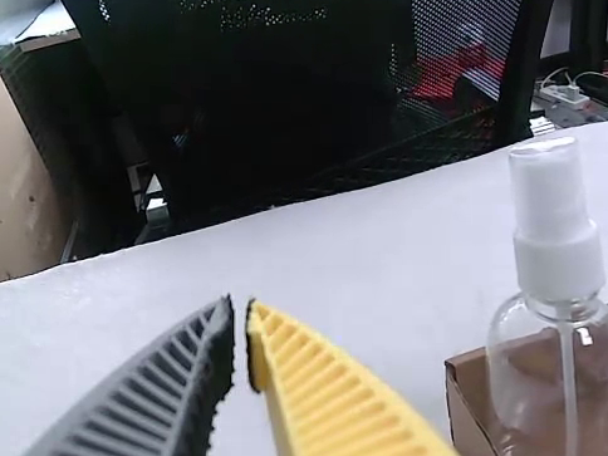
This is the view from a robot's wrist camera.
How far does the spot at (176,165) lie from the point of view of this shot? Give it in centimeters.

59.6 centimeters

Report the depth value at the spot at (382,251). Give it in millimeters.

378 millimeters

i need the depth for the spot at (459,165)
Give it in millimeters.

446 millimeters

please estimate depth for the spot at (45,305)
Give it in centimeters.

38.5 centimeters

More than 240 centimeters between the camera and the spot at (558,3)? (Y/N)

N

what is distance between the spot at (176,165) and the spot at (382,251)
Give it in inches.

11.8 inches

